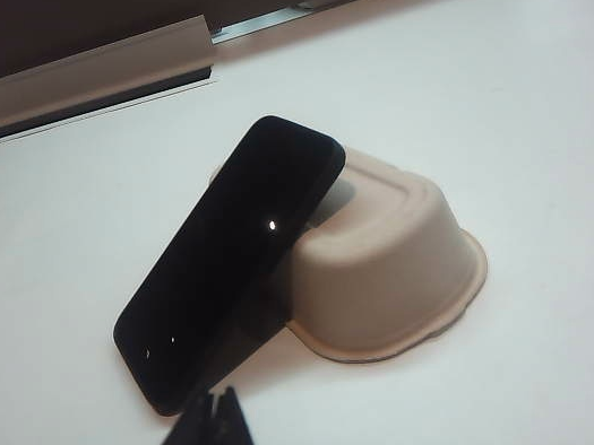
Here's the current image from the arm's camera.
Ignore everything else; how wide is the upturned cream tray at (x=396, y=255), in millimetres? Roughly is fine. Answer: 85
How far is the phone at (x=232, y=255) to the upturned cream tray at (x=396, y=255), in millimetres? Roughly is fine. Answer: 80
Depth reading at the phone at (x=232, y=255), in millimetres? Roughly is fine. Answer: 259
Depth estimate for the upturned cream tray at (x=396, y=255), please. Report lengths in millimetres. Roughly is fine. Answer: 237
